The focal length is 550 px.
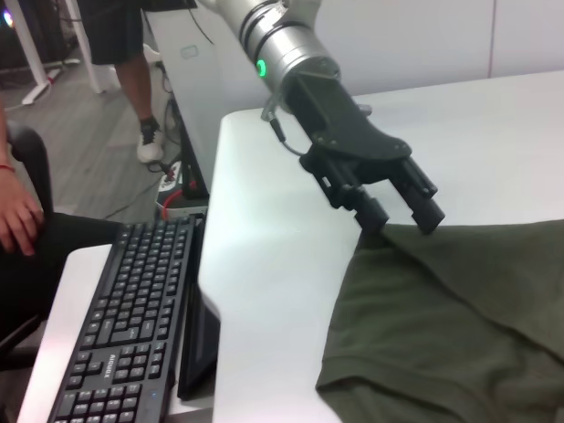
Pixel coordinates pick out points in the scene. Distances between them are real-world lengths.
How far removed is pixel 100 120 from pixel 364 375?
254.3 cm

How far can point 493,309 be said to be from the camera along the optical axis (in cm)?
40.9

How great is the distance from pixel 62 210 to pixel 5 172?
1.007 meters

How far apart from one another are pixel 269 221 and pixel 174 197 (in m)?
1.234

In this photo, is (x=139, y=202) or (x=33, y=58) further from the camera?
(x=33, y=58)

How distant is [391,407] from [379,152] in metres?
0.198

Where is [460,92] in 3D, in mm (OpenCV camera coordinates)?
(241, -160, 749)

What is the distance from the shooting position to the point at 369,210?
454 mm

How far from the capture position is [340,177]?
0.447 metres

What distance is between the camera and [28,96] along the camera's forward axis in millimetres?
3104

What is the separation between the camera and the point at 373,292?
0.438m

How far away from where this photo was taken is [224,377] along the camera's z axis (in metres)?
0.397

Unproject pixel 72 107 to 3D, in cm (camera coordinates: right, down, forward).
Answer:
(-107.5, -53.5, 287.5)

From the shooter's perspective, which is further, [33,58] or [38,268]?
[33,58]

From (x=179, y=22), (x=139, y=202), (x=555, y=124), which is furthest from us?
(x=139, y=202)

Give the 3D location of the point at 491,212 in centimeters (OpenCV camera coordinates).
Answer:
(19.4, 0.1, 51.3)

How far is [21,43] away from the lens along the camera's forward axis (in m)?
3.142

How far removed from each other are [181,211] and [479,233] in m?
1.271

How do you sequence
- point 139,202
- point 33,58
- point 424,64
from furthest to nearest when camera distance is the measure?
1. point 33,58
2. point 139,202
3. point 424,64

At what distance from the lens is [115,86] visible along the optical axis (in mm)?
3009

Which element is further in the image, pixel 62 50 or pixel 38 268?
pixel 62 50

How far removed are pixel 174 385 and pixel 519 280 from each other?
0.400 m

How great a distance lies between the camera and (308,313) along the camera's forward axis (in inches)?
17.17
